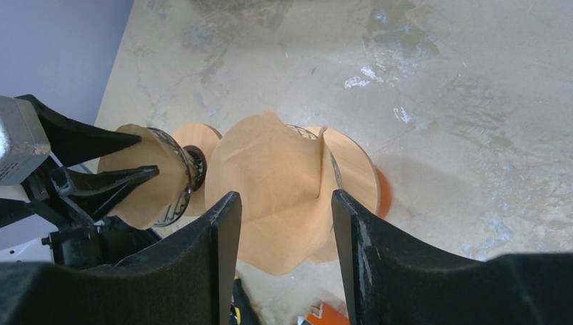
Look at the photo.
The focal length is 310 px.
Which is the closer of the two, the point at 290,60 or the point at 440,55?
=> The point at 440,55
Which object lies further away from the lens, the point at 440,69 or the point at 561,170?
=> The point at 440,69
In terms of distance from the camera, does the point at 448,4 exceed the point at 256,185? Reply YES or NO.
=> YES
